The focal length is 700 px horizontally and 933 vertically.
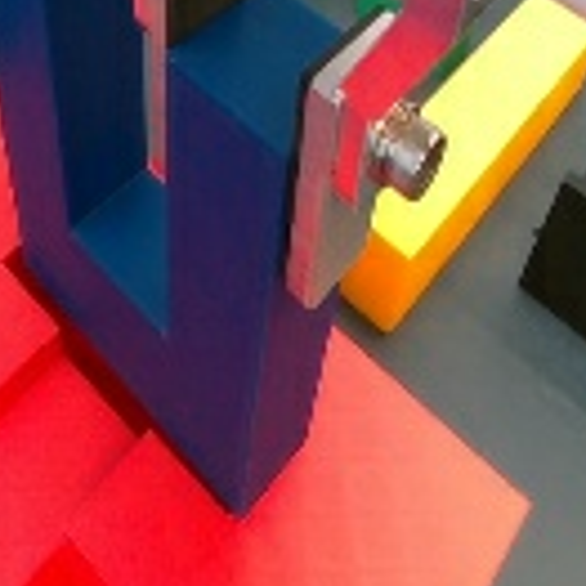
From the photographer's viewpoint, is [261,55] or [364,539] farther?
[364,539]

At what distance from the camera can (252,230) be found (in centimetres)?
14.1

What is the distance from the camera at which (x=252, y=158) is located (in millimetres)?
131

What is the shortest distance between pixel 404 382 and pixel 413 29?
19.7 cm

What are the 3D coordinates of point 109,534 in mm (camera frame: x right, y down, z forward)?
(-50, 50, 185)

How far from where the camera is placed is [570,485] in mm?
282

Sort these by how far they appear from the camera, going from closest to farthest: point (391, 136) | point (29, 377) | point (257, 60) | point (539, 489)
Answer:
1. point (391, 136)
2. point (257, 60)
3. point (29, 377)
4. point (539, 489)

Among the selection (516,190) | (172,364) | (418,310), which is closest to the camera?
(172,364)

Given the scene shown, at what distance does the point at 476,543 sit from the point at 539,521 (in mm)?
82

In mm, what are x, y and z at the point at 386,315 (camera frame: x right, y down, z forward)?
(38, 7, 301)

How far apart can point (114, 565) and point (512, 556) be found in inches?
5.96

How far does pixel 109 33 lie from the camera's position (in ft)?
0.595

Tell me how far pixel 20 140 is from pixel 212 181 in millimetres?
87

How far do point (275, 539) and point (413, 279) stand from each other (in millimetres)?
128

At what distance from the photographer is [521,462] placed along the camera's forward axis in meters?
0.284

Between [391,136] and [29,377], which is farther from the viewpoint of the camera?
[29,377]

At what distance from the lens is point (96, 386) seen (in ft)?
0.751

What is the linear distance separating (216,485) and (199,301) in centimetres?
4.7

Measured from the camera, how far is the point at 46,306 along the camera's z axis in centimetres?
23.6

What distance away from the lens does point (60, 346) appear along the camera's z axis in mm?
222

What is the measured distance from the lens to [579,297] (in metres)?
0.316

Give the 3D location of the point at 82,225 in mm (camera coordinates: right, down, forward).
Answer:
(-62, -15, 203)

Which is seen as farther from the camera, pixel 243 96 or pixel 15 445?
pixel 15 445
